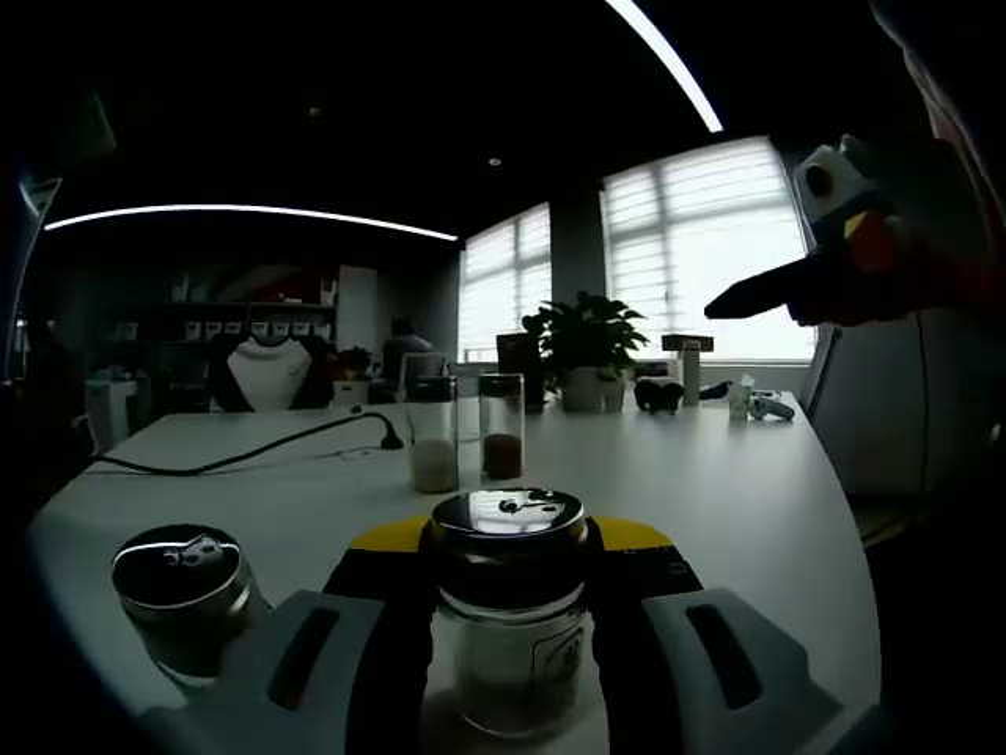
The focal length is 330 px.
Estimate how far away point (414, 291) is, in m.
5.282
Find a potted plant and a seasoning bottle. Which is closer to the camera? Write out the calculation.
Potted plant: at (588, 338), depth: about 96.8 cm
Seasoning bottle: at (500, 392), depth: about 37.4 cm
Comparison: 37.4 < 96.8
Closer to the camera: seasoning bottle
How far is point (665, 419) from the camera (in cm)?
78.7
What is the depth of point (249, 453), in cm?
31.9
